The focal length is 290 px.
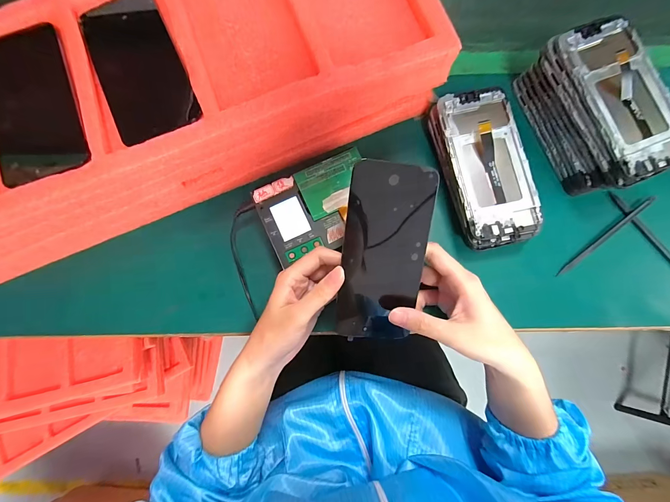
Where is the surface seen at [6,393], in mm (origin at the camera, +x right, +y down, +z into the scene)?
(-546, 236, 489)

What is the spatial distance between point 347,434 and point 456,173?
12.76 inches

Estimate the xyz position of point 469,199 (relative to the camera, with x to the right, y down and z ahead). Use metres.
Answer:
(0.137, -0.053, 0.301)

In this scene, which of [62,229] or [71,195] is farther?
[62,229]

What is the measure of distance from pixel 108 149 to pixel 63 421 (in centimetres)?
70.7

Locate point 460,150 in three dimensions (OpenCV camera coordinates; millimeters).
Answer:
(131, -105, 308)

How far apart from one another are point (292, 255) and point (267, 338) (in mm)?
86

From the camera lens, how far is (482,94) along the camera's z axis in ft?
1.037

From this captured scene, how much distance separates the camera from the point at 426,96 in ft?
1.100

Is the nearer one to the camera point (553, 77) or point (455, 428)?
point (553, 77)

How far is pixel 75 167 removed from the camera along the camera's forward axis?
25.0 centimetres

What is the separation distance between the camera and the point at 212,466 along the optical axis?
28.0 centimetres

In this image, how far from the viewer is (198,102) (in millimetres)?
255

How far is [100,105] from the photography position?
26.4 centimetres

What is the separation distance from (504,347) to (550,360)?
1.214 meters

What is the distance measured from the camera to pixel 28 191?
242 mm

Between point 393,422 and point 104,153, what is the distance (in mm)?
411

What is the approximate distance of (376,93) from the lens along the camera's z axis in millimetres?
276

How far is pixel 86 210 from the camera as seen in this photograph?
0.900ft

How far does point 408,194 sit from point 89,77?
1.016 feet

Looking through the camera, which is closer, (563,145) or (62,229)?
(62,229)

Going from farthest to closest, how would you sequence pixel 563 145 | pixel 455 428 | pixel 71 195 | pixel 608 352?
pixel 608 352 → pixel 455 428 → pixel 563 145 → pixel 71 195

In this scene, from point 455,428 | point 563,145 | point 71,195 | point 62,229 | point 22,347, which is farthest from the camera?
point 22,347
